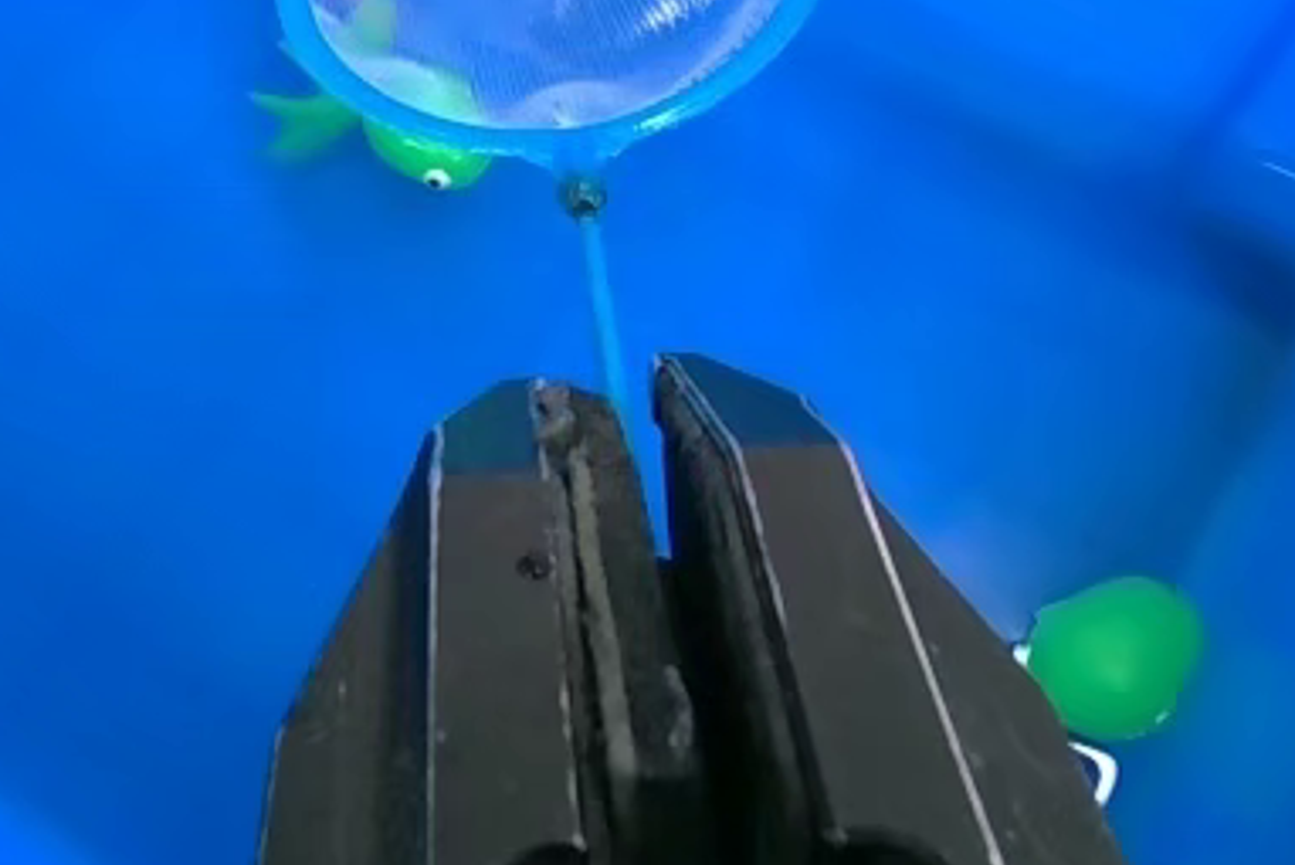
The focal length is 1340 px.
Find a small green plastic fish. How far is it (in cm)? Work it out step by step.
Position in the image: (1117, 649)
Edge pixels: (1088, 591), (1156, 728)
Apparent size = √((1156 - 1088)² + (728 - 591)²) = 153 px
True size ≈ 1.8 cm
Depth = focal length · true size / apparent size = 1340 · 1.8 / 153 = 15.8 cm
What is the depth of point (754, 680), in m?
0.06
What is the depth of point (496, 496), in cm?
7.3
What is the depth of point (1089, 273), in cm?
20.7
